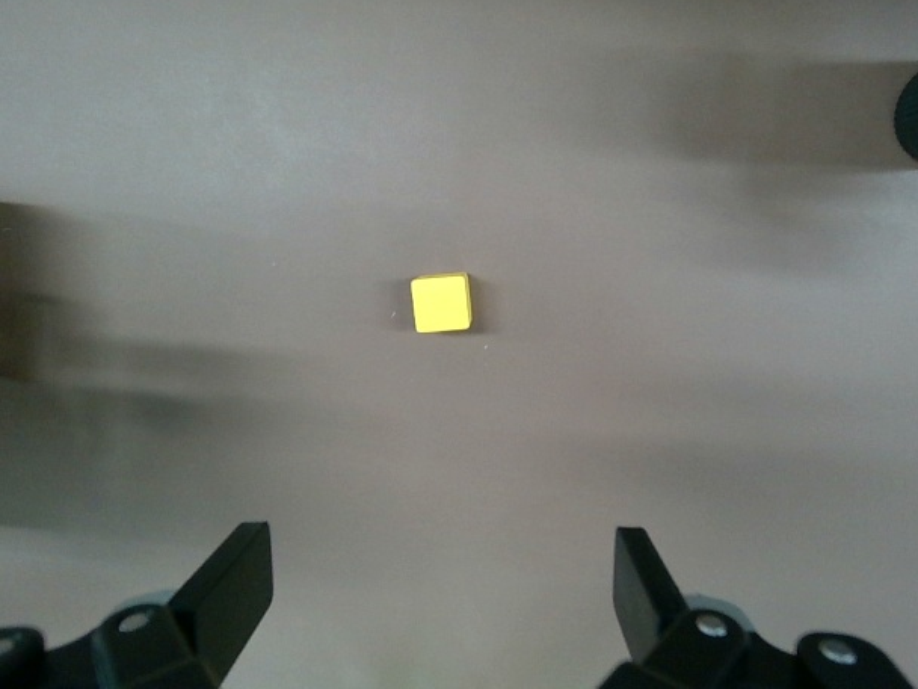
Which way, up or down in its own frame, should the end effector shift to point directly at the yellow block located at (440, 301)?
Up
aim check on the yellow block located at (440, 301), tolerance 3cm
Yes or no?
No
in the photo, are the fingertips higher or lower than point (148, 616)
Higher
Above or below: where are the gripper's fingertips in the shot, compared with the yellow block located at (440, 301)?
Below
